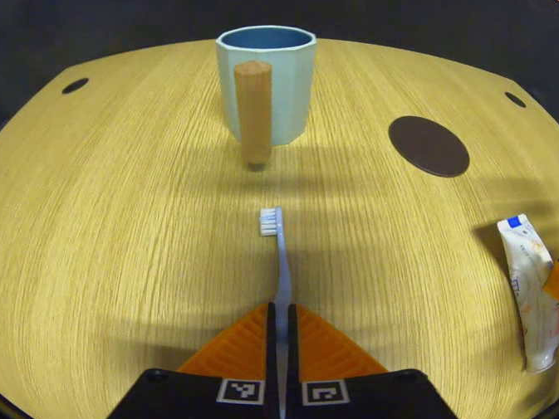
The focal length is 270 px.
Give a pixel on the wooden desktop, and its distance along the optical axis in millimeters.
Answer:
[98,240], 172 millimeters

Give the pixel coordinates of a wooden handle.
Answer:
[253,113]

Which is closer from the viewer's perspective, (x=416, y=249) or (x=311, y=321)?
(x=311, y=321)

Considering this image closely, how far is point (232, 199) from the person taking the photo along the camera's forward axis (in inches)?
7.68

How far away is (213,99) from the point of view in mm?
266

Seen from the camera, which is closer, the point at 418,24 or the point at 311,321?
the point at 311,321

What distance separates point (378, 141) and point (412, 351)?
204 millimetres

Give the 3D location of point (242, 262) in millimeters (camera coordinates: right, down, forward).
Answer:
(-24, 39, 168)

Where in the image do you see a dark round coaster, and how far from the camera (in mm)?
[429,147], 230 mm

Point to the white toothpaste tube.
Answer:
(531, 306)

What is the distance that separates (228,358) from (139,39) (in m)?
0.586

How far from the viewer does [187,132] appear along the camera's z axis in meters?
0.235

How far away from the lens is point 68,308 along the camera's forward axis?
14.1 centimetres

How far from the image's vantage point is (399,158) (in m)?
0.221

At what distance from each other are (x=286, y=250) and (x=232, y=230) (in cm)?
4.0

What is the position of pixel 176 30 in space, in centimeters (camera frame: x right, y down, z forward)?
(-19.7, -38.0, 36.4)

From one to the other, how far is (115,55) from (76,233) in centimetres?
48.0

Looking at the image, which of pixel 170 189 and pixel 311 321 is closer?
pixel 311 321

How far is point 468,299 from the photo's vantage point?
149mm

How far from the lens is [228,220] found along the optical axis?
0.186 m

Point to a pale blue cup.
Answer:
[265, 82]

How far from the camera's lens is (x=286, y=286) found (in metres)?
0.154

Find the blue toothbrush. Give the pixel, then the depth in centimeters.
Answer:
(284, 282), 15.6 centimeters
